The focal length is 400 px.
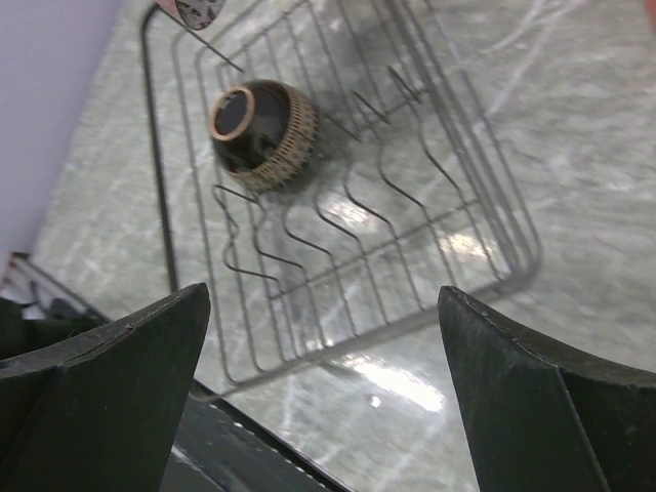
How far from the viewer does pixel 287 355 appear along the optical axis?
1.264 ft

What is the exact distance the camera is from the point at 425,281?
33.0 cm

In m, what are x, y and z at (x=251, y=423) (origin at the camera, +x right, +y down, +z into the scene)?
(-0.083, 0.176, 0.392)

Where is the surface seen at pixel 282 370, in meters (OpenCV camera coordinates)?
(-0.051, 0.121, 0.384)

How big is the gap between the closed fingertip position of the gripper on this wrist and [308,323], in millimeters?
239

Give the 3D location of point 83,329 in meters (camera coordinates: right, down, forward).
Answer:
(-0.345, 0.117, 0.545)

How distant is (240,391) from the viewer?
0.406 meters

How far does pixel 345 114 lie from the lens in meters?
0.405

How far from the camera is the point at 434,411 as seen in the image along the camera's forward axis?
1.005 feet

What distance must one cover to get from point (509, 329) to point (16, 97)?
2.818 feet

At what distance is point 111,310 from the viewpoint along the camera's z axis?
1.792 feet

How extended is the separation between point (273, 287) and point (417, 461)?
8.03 inches

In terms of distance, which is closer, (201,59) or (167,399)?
(167,399)

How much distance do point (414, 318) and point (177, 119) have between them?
1.408 feet

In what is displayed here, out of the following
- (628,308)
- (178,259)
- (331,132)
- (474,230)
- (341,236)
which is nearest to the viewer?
(628,308)

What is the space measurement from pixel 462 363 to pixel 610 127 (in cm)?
25.6

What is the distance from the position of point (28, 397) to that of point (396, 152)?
1.112ft

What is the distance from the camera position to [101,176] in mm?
627

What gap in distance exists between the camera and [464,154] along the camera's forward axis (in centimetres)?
33.4

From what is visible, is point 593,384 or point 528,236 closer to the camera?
point 593,384

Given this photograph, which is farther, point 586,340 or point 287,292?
point 287,292

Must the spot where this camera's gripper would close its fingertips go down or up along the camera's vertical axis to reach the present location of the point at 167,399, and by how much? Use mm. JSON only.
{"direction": "down", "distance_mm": 26}

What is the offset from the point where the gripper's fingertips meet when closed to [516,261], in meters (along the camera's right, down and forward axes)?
(0.139, -0.005, 0.149)

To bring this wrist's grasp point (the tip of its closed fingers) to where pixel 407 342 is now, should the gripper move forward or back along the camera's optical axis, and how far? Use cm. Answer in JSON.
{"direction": "forward", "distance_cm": 17.9}

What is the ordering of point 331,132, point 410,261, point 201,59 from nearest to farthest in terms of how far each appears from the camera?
point 410,261 → point 331,132 → point 201,59

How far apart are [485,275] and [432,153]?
0.377 feet

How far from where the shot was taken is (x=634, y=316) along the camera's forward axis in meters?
0.255
